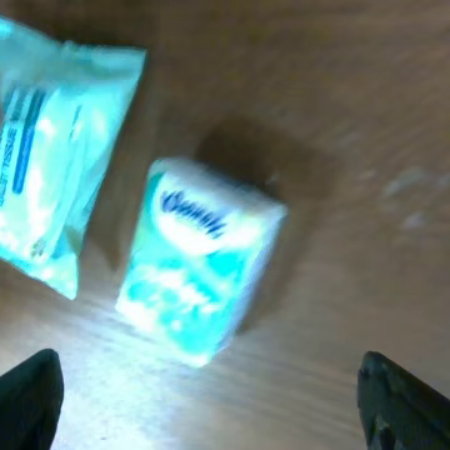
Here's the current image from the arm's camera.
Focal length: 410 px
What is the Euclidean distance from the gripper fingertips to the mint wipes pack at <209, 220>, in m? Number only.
0.064
